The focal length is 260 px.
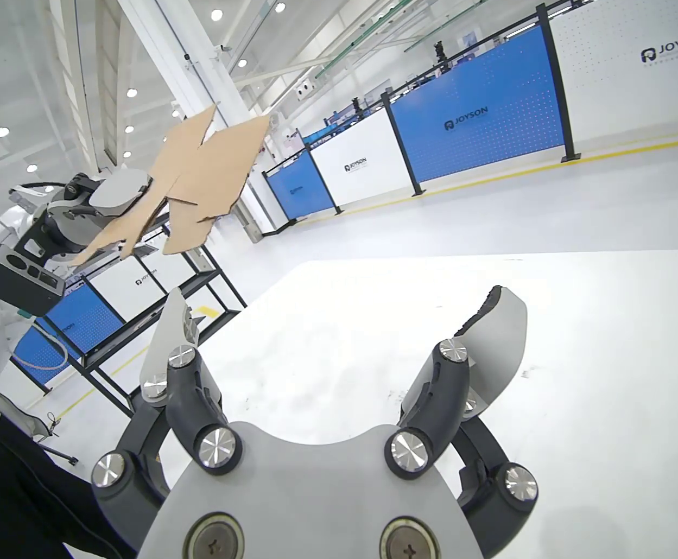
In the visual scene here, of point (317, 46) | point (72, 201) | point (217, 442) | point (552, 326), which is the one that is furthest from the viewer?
point (317, 46)

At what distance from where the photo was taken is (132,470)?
0.062m

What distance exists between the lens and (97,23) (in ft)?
7.620

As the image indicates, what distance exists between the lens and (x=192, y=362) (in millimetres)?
80

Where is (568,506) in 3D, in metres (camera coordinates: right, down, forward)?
(0.165, 0.163, 0.179)

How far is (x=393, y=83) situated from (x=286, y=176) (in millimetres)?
2232

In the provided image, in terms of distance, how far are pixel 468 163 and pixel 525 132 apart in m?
0.538

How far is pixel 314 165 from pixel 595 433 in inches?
154.38

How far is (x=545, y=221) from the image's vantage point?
1.656 m

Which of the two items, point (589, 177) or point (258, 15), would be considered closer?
point (589, 177)

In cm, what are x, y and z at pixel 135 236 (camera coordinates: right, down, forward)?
(-15.9, -3.3, 19.2)

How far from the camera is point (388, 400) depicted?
32.2 centimetres

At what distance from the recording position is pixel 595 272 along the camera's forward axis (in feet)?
1.096

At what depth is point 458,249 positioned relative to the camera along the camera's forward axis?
6.039 feet

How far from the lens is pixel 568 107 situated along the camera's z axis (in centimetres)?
199.9

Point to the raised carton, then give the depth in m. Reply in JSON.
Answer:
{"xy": [200, 180], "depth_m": 0.196}

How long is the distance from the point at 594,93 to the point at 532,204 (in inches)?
41.71

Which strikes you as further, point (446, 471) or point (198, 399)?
point (446, 471)
